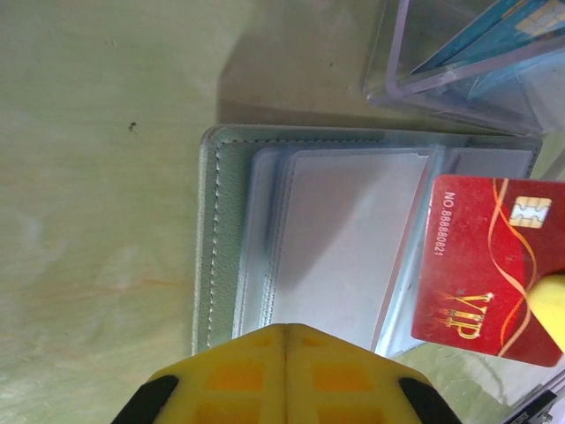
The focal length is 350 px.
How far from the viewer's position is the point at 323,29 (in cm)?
8.4

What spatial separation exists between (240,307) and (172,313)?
2.0cm

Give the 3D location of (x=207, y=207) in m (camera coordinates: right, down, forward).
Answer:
(-0.018, -0.001, 0.084)

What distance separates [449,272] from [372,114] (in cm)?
6.2

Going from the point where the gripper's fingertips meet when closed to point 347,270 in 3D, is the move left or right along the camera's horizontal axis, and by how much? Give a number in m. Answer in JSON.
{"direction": "right", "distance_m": 0.020}

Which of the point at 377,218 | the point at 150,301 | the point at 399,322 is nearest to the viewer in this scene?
the point at 150,301

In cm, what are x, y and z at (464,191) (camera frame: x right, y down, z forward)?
(5.8, -0.6, 10.9)

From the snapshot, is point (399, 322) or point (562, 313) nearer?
point (562, 313)

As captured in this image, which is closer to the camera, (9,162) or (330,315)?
(9,162)

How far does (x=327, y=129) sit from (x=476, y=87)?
0.218 ft

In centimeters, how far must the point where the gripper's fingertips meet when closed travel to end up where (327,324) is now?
2.7

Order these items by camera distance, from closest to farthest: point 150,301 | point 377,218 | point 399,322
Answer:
1. point 150,301
2. point 377,218
3. point 399,322

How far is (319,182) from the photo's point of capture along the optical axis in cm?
9.0

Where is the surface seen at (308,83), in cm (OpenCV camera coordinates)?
(0.7, -3.3, 8.8)

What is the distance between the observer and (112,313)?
8.4 centimetres

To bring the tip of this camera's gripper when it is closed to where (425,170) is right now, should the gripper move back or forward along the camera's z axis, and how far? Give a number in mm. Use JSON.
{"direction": "forward", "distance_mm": 18}

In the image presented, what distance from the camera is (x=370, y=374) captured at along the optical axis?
2.61 inches

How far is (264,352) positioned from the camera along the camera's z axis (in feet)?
0.243

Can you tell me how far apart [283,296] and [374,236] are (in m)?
0.035

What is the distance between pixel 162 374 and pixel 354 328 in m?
0.079

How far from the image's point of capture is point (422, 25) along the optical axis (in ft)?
0.328

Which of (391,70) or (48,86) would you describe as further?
(391,70)

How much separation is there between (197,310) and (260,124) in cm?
5.4

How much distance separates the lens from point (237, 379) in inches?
2.69

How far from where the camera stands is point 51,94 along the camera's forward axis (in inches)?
2.42

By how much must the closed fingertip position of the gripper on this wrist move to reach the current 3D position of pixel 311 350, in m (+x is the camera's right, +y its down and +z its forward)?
(0.005, 0.000, -0.020)

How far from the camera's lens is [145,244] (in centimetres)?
8.2
